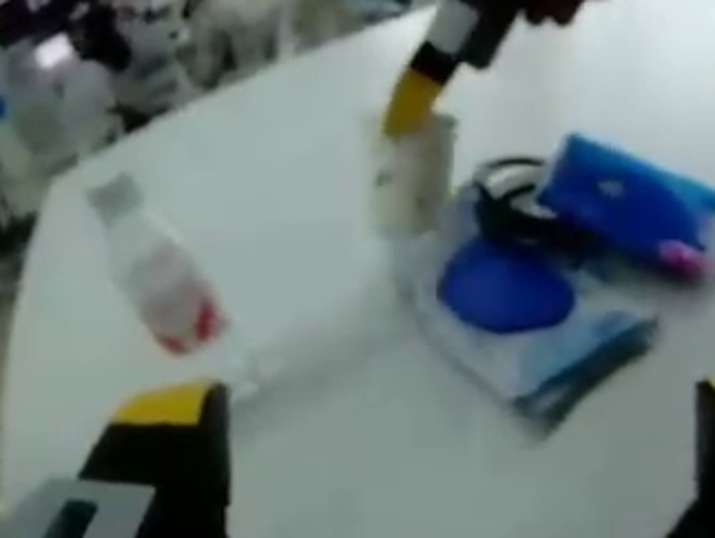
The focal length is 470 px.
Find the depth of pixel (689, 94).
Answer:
0.469 meters.
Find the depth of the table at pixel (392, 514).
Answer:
0.234 meters.
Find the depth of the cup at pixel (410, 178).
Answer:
0.303 meters.
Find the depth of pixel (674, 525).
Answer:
0.170 meters.
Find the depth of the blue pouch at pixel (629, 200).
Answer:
0.293 meters.
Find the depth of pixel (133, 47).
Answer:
2.414 meters.
